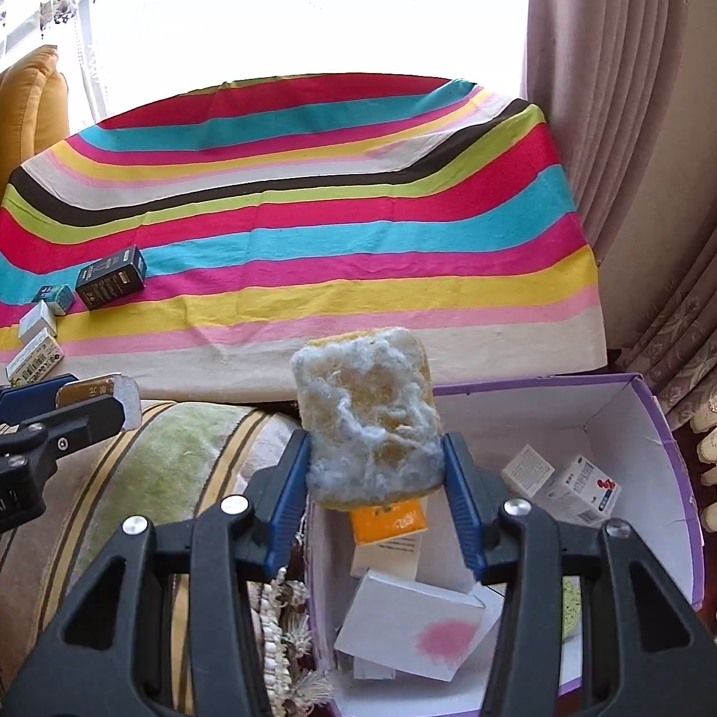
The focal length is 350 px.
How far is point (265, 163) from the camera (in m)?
0.53
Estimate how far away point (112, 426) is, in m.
0.12
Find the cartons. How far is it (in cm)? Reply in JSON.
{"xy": [578, 486], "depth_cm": 27.8}
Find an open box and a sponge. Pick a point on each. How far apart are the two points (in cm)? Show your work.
Open box: pixel (669, 448), depth ≈ 22.8 cm
Sponge: pixel (369, 418), depth ≈ 11.1 cm
Difference in the image plane ≈ 27.6 cm
Depth difference = 22.8 − 11.1 = 11.7 cm
Total distance = √(difference in the image plane² + depth difference²) = √(27.6² + 11.7²) = 30.0 cm
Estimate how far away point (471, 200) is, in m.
0.42
